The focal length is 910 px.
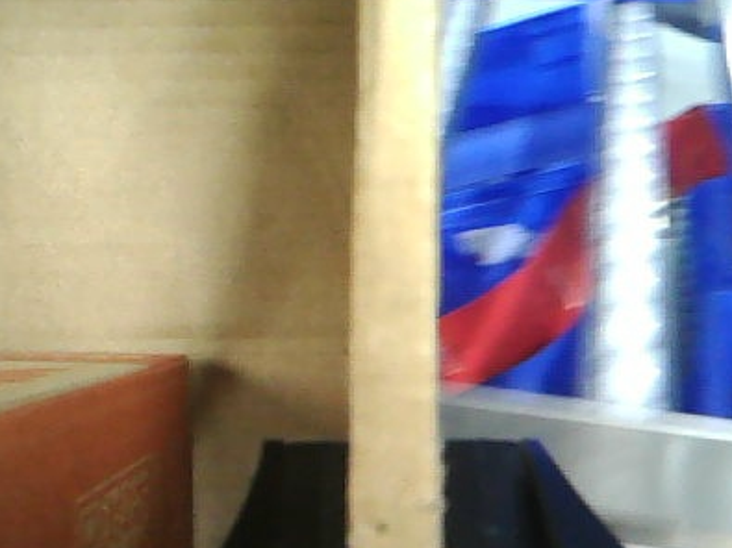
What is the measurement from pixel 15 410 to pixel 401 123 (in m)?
0.09

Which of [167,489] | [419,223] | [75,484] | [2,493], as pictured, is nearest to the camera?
[419,223]

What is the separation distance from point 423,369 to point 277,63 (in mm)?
196

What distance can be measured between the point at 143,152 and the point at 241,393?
7.2 cm

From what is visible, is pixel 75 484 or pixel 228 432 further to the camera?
pixel 228 432

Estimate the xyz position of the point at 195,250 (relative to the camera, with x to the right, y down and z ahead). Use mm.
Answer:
(-47, -6, 256)

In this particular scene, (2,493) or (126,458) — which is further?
(126,458)

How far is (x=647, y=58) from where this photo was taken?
2.243 feet

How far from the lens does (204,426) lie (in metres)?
0.25

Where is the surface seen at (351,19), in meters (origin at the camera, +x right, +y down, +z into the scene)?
(-0.004, -0.073, 0.263)

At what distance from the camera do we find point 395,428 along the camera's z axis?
0.245 feet

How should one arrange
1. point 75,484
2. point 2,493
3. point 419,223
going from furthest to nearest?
point 75,484, point 2,493, point 419,223

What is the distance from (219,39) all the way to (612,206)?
351mm

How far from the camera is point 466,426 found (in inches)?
15.23

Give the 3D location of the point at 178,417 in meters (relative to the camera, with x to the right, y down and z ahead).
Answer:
(-0.048, 0.037, 0.239)

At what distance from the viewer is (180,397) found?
0.24 m

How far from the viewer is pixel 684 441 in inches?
15.21

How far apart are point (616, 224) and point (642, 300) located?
0.07m

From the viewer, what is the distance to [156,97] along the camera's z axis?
0.26 meters

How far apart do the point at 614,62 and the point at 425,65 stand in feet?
2.11

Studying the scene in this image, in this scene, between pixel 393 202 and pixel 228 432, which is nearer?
pixel 393 202

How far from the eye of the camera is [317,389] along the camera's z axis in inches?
10.09

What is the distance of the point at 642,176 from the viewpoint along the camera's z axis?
58.0 centimetres
